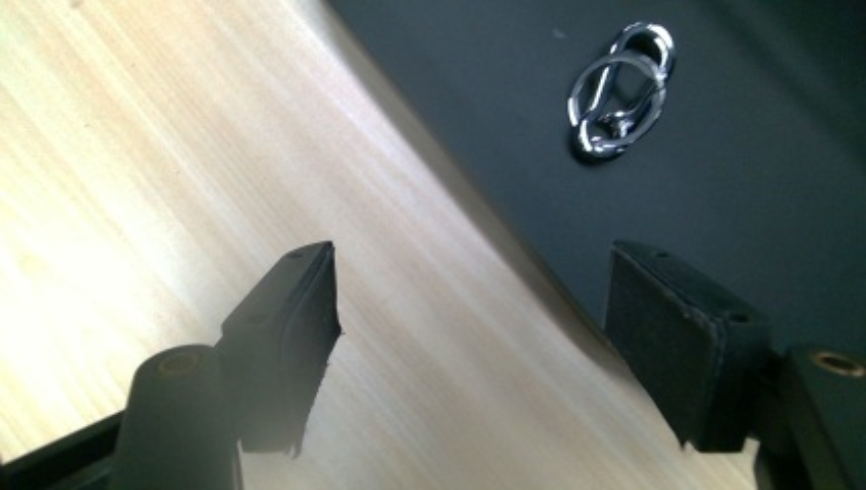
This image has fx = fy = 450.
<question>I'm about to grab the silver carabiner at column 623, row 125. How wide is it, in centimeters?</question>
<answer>2.9</answer>
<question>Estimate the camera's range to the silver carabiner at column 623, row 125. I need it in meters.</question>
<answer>0.155</answer>
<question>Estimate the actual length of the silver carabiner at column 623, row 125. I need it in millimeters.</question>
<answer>49</answer>
